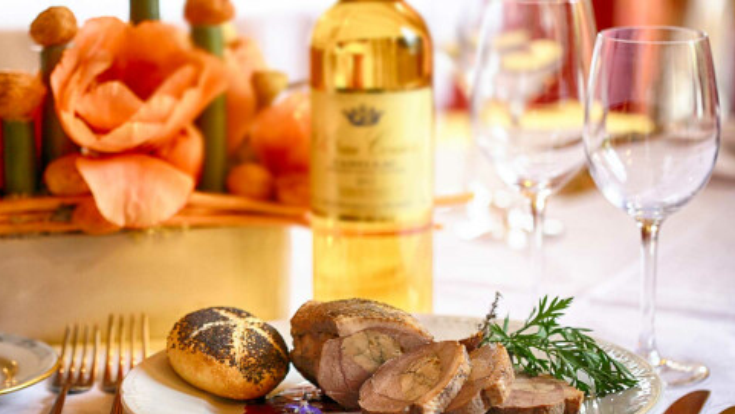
The z-distance from the camera to the white planter box is 110.2 cm.
From the viewpoint of this photo, the spot at pixel (237,397) is 91.1 cm away.
Looking through the camera, the wine glass seen at (651,144) is about 97.4 cm away.
For the spot at pixel (318,364) versus the spot at pixel (356,251), closer to the camera is the spot at pixel (318,364).
